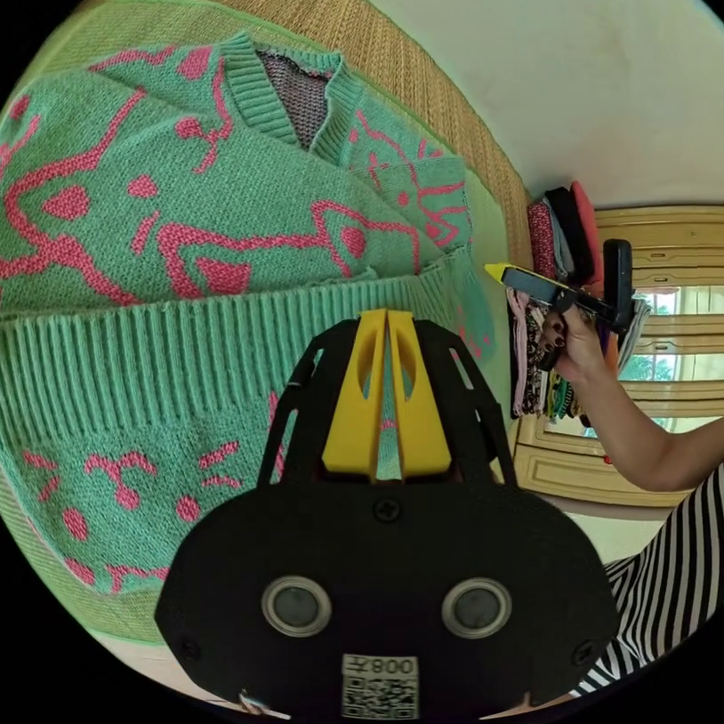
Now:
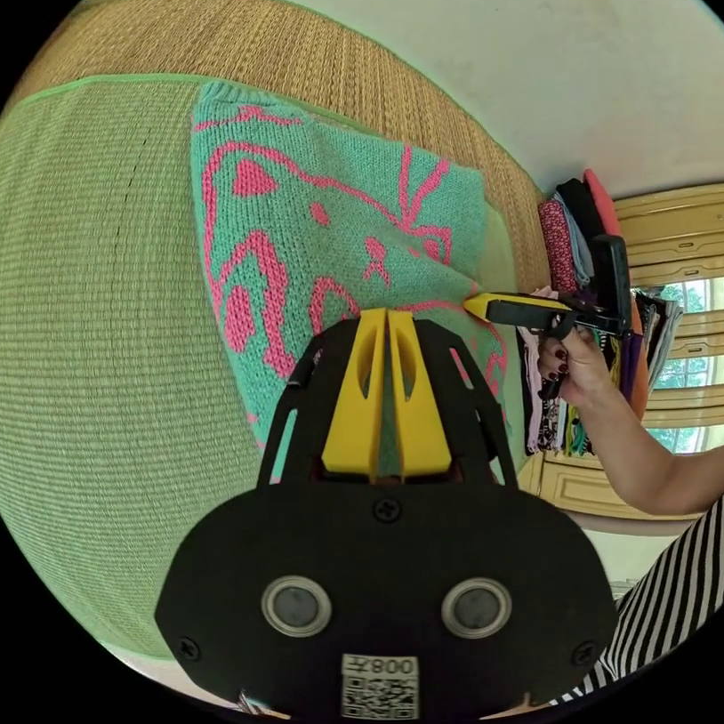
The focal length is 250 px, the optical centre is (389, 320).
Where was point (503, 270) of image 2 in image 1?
[499, 256]
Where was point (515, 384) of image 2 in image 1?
[503, 354]
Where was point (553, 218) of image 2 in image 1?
[540, 218]
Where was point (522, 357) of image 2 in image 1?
[511, 328]
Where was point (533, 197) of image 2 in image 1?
[523, 199]
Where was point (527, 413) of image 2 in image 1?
[514, 379]
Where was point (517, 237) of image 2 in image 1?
[510, 228]
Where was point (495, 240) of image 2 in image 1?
[496, 227]
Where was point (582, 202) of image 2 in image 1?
[566, 208]
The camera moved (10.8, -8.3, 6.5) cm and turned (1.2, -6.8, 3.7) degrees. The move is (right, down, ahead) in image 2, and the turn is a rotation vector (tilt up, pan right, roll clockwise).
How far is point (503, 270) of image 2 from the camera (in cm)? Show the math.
Match in image 1: (499, 256)
Lens distortion: too large to triangulate
Depth by eye ≈ 56.3 cm
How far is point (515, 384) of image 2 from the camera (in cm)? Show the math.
Match in image 1: (503, 354)
Lens distortion: too large to triangulate
Depth by eye ≈ 57.0 cm
